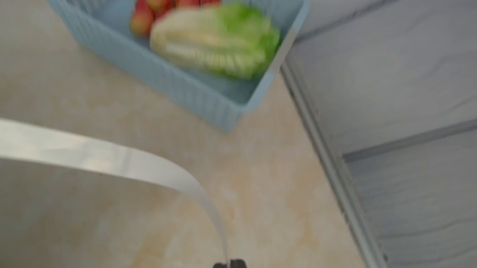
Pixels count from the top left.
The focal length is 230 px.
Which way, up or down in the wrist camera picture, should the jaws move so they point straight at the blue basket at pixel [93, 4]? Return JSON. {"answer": "up"}
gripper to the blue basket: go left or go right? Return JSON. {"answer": "left"}
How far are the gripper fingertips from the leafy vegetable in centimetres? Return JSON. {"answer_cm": 26.6}
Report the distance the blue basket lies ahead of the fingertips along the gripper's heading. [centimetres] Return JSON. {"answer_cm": 29.9}
